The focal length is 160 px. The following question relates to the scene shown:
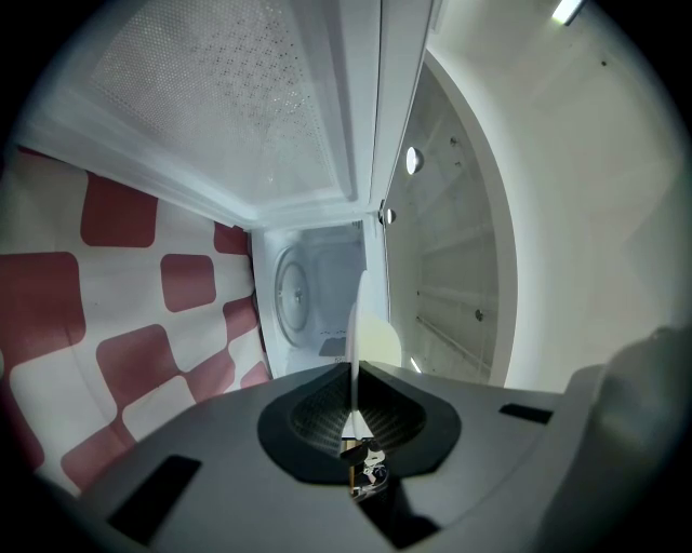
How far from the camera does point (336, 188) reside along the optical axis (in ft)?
0.61

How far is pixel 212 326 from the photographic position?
19.1 centimetres

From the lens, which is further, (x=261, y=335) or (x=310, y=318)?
(x=310, y=318)

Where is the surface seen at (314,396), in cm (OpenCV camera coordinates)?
(-1.6, 5.6, 6.8)

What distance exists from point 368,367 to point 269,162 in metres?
0.19

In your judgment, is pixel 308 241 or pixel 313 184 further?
pixel 308 241

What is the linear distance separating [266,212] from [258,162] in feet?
0.33

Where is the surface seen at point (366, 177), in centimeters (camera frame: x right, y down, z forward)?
(1.9, -10.8, 15.5)

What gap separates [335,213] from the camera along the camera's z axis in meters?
0.24

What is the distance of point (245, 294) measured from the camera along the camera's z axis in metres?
0.27

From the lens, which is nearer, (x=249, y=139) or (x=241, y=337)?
(x=249, y=139)

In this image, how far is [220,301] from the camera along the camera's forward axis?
21.2cm

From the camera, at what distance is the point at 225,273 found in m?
0.23

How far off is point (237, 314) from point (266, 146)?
251mm

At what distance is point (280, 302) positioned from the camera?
316 mm

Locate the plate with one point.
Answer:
(354, 323)

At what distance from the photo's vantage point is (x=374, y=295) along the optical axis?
0.27 meters

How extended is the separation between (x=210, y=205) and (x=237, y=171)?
0.224 ft

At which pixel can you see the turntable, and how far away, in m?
(292,295), 0.380 m
